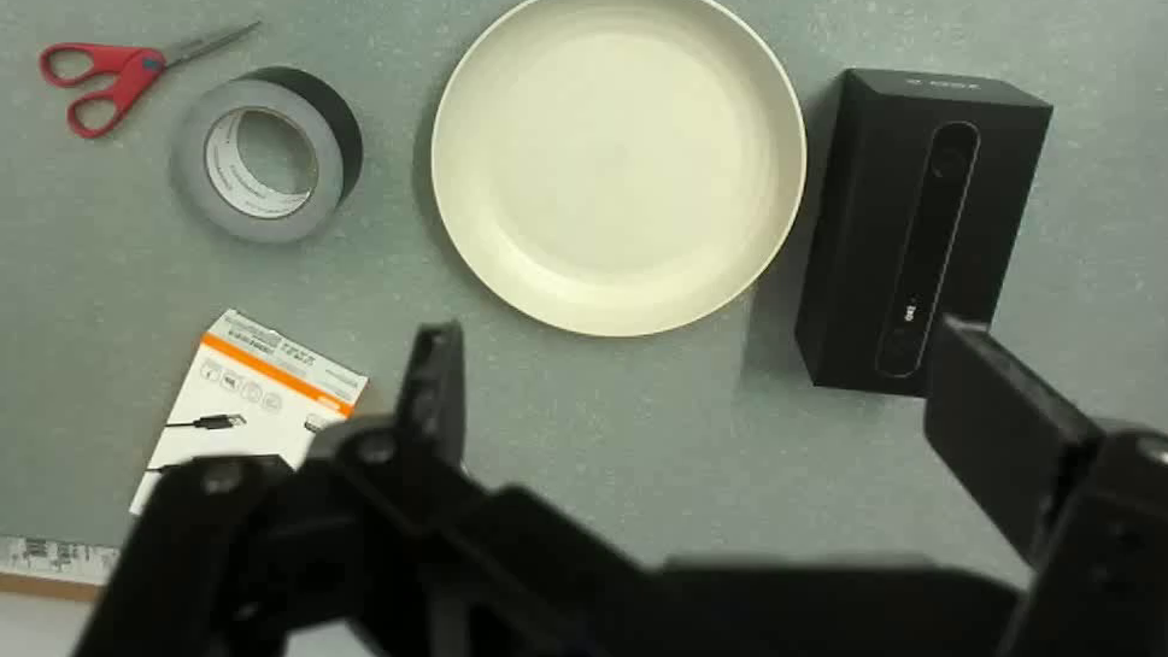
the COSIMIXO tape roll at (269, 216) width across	115 mm
